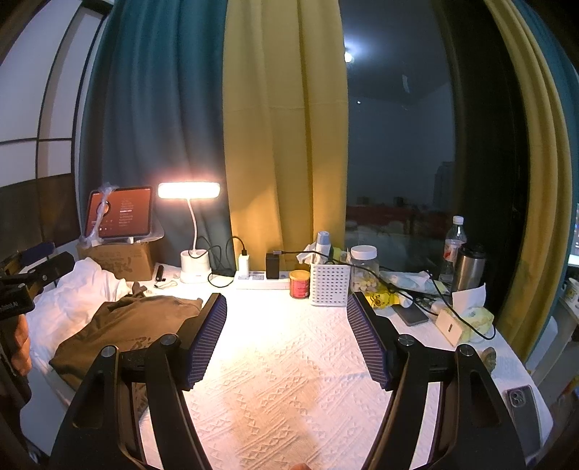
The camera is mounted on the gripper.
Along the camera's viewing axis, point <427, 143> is 72.3 centimeters out.
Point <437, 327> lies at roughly 38.9 centimeters from the camera.
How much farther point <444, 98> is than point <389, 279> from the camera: 17.9 centimeters.
